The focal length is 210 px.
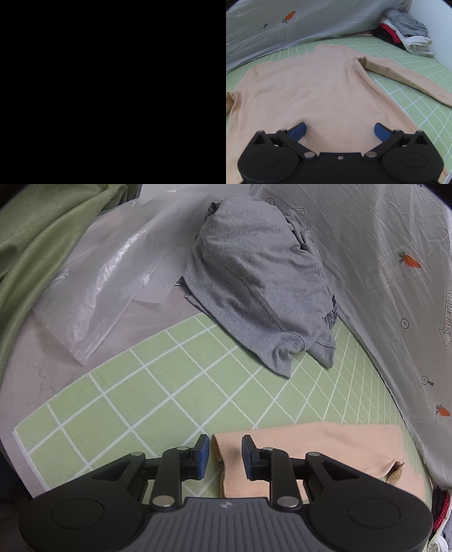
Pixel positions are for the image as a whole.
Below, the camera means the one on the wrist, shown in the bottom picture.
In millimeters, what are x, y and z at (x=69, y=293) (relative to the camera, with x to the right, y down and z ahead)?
(-151, -92, 145)

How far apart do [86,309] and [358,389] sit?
1.560ft

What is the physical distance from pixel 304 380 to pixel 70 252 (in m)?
0.363

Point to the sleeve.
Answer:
(310, 450)

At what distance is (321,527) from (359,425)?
1.080 feet

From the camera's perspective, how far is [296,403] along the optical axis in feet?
0.850

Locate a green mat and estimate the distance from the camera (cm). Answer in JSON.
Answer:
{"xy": [157, 399], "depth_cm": 17.7}

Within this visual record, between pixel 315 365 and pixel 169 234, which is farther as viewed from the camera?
pixel 315 365

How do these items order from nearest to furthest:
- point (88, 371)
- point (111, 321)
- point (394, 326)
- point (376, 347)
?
point (88, 371) → point (111, 321) → point (394, 326) → point (376, 347)

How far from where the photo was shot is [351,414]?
0.321 m

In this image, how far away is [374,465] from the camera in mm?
291

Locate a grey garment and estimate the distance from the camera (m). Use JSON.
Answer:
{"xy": [259, 277], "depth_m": 0.248}

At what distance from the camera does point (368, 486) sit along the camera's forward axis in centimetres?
5.8

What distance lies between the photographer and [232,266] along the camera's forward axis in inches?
9.67

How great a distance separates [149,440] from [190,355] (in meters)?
0.097

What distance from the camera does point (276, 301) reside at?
27.2 cm

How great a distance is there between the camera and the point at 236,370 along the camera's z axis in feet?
0.768

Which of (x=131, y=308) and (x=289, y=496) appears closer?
(x=289, y=496)

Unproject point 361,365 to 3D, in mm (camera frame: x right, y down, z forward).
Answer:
(346, -61, 453)

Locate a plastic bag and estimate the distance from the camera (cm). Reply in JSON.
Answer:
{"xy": [107, 277], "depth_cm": 15.8}

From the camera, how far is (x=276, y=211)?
0.288 m
